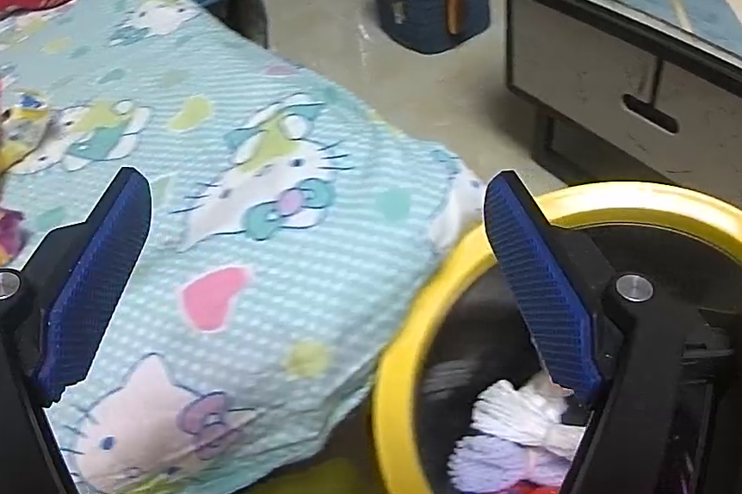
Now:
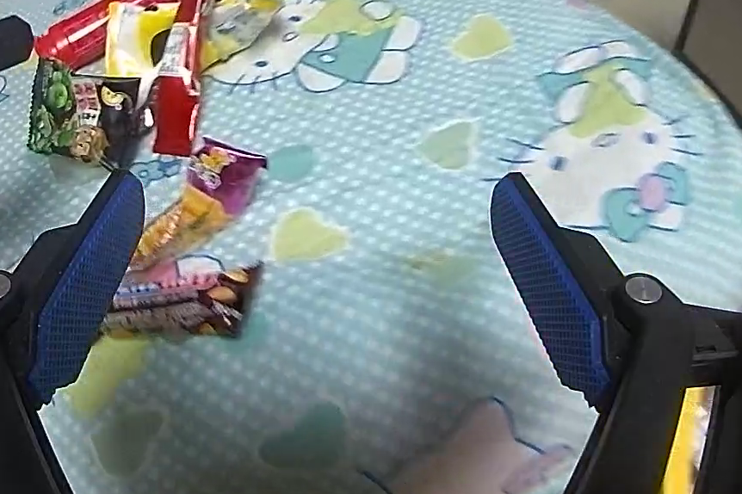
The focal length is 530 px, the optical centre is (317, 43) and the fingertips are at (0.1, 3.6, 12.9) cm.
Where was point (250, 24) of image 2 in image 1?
[30, 130]
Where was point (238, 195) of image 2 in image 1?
[9, 240]
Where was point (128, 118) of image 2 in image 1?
out of view
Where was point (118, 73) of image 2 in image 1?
out of view
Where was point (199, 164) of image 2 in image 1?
out of view
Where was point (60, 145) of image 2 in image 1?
out of view
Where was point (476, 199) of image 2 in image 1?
[163, 226]
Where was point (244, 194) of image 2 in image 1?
[13, 238]
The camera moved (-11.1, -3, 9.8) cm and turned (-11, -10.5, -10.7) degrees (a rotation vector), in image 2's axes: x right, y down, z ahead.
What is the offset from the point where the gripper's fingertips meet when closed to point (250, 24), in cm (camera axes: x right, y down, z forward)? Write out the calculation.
Same point in image 1: (30, 130)
Lens distortion: too large to triangulate
Depth: about 28.5 cm
Right of the camera = (x - centre x) * depth / focal length = (250 - 317) * 28.5 / 530 = -3.6 cm
Down from the camera = (y - centre y) * depth / focal length = (24 - 43) * 28.5 / 530 = -1.0 cm
Offset = (right, down, depth) - fingertips = (-3.6, -1.0, 28.5) - (0.1, 3.6, 12.9) = (-3.7, -4.6, 15.6) cm
If I closed now, would that point be between the fingertips? no
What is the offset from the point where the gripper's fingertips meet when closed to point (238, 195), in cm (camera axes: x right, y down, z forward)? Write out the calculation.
Same point in image 1: (9, 240)
Lens distortion: too large to triangulate
Depth: about 20.6 cm
Right of the camera: about -3.2 cm
Down from the camera: about 6.1 cm
Offset = (right, down, depth) - fingertips = (-3.2, 6.1, 20.6) - (0.1, 3.6, 12.9) = (-3.3, 2.5, 7.7) cm
If I closed now, would that point be between the fingertips? no
